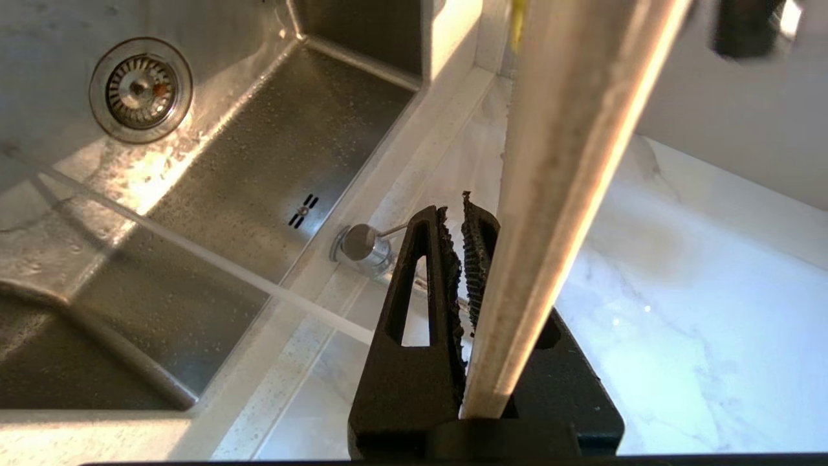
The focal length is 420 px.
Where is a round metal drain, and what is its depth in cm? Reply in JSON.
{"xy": [142, 79], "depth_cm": 44.0}
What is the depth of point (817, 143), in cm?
54.2
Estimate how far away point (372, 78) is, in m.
0.597
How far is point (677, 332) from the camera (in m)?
0.553
